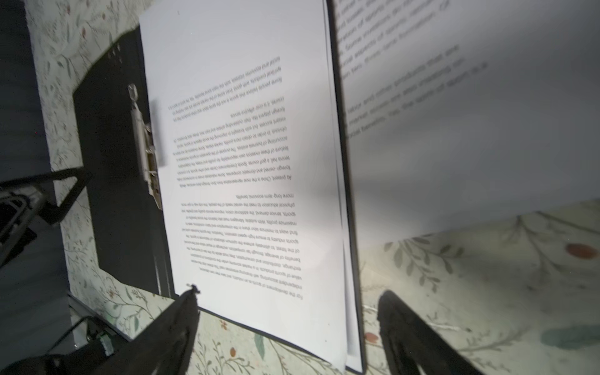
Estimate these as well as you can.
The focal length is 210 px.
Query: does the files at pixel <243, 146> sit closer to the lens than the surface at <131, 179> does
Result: Yes
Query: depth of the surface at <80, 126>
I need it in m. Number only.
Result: 0.370
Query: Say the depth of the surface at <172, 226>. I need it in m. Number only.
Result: 0.241
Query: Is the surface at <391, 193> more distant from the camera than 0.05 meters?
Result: Yes
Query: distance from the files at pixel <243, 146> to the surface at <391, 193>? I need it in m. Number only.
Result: 0.114
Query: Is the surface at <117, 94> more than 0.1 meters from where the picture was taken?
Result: Yes
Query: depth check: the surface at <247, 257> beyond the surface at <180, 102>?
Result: No
